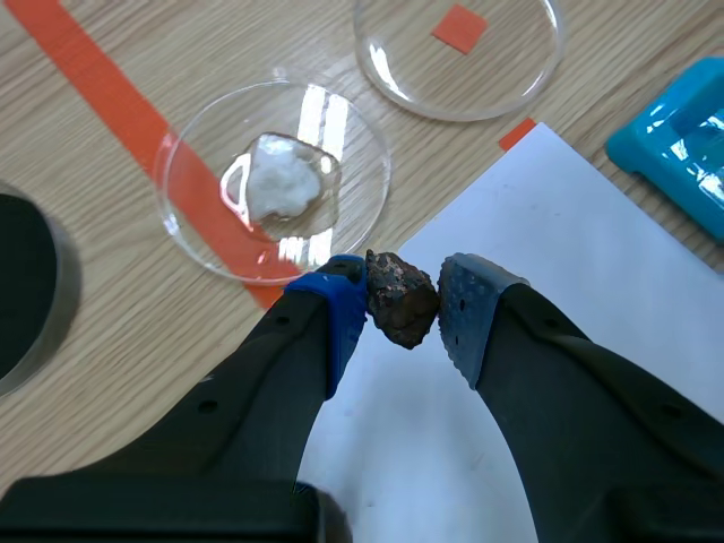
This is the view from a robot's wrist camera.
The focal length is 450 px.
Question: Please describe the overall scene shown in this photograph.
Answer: A black gripper with blue-tipped fingers holds a dark, rough, rock-like piece above a table with a wood-grain surface. Around it are two clear round dishes, one of which contains a whitish lump, along with a sheet of white paper and a strip of orange-red tape. A shiny blue object is visible at the right edge, and a dark round object is partly visible at the left edge.

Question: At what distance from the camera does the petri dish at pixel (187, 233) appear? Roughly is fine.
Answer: Approximately 174mm

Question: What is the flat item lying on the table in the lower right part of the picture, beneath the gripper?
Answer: A sheet of white paper.

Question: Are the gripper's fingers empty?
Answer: No, they are holding a dark, rough piece.

